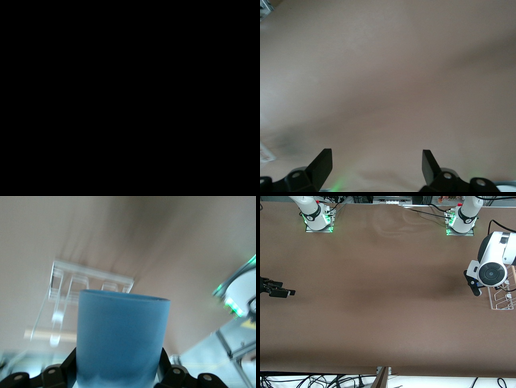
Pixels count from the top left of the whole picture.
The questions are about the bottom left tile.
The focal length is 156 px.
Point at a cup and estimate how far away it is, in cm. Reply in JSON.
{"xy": [122, 336], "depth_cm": 10.1}
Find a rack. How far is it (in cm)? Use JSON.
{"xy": [80, 281], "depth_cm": 44.2}
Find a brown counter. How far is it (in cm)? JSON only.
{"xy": [160, 244], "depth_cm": 38.9}
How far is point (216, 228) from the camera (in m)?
0.376
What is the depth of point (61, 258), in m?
0.381
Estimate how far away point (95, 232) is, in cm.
34.5
